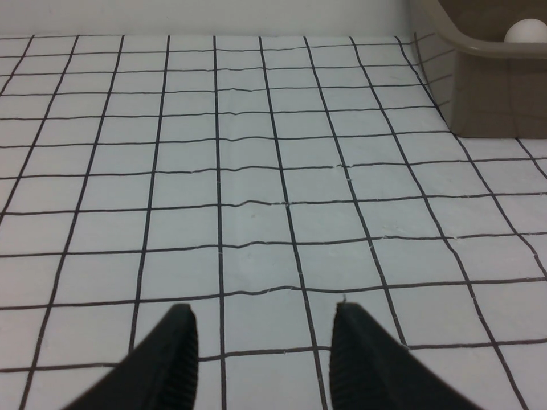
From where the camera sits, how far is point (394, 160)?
39.6 centimetres

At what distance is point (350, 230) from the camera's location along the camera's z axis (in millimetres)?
337

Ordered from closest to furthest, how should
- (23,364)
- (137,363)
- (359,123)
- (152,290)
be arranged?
(137,363), (23,364), (152,290), (359,123)

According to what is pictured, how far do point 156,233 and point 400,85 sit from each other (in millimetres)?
280

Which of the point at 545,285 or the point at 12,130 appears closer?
the point at 545,285

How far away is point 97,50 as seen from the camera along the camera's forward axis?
52.2cm

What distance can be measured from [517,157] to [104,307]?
31.8 cm

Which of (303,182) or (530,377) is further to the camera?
(303,182)

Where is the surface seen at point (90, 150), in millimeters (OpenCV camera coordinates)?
(-142, -42, 396)

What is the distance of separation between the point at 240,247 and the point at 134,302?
7.3 centimetres

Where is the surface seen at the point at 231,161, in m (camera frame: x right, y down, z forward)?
(-0.032, -0.033, 0.389)

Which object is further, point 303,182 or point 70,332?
point 303,182

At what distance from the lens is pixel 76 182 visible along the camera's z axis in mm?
366

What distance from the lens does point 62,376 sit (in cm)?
25.3

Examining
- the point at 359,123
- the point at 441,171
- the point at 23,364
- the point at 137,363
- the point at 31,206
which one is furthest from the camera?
the point at 359,123

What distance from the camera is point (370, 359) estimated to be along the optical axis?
8.9 cm

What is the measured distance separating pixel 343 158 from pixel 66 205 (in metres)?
0.205

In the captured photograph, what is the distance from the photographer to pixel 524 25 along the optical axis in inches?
19.70

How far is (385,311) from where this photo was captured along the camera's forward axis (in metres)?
0.289

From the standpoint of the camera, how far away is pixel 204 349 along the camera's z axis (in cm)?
26.6

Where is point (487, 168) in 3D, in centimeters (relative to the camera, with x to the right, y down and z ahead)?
(15.9, -2.7, 39.2)

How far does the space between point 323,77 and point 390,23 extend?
0.121m
